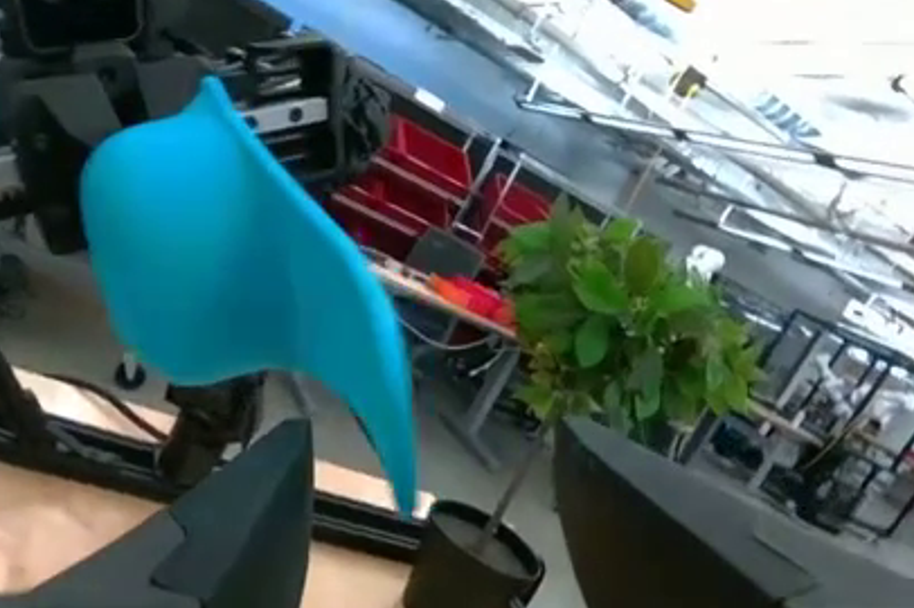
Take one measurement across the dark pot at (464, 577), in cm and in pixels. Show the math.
Physical size ≈ 10.6 cm
Edge pixels: (414, 560), (527, 597)
Size in pixels = √((527 − 414)² + (597 − 560)²) = 119 px
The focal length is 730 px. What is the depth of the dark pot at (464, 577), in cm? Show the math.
Depth = focal length × physical size / size in pixels = 730 × 10.6 / 119 = 65.0 cm
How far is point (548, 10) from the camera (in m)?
4.61
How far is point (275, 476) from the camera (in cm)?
8.4
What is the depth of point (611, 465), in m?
0.09
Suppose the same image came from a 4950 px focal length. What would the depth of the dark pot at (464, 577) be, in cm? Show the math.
Depth = focal length × physical size / size in pixels = 4950 × 10.6 / 119 = 440.9 cm
